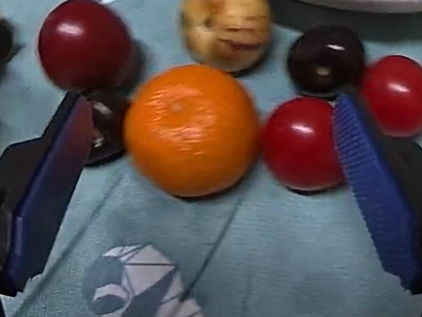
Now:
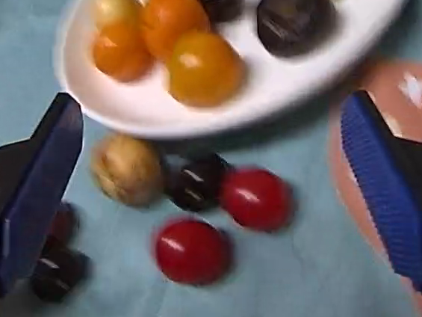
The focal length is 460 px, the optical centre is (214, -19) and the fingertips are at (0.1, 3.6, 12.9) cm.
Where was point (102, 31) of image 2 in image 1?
out of view
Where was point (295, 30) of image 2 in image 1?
out of view
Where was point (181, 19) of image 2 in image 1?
out of view
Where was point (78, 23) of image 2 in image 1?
out of view
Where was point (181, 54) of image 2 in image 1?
out of view
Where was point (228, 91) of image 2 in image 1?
out of view
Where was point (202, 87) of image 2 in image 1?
out of view
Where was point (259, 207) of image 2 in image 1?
[408, 101]
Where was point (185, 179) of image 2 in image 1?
[319, 48]
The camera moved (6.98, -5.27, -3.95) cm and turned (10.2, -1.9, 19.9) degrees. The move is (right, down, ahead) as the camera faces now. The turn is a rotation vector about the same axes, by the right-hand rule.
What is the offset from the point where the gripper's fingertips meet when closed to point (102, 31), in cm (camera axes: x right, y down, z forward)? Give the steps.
Same point in image 1: out of view, so can't triangulate
Depth: about 28.8 cm
Right of the camera: about -7.2 cm
Down from the camera: about 3.3 cm
Offset = (right, down, depth) - fingertips = (-7.2, 3.3, 28.8) - (0.1, 3.6, 12.9) = (-7.3, -0.3, 15.9) cm
Between the fingers? no
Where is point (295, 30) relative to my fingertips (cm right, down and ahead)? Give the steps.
Same point in image 1: out of view, so can't triangulate
Depth: about 23.8 cm
Right of the camera = (x - centre x) * depth / focal length = (295 - 214) * 23.8 / 460 = 4.2 cm
Down from the camera = (y - centre y) * depth / focal length = (30 - (-19)) * 23.8 / 460 = 2.5 cm
Offset = (right, down, depth) - fingertips = (4.2, 2.5, 23.8) - (0.1, 3.6, 12.9) = (4.1, -1.1, 10.9) cm
Between the fingers? no
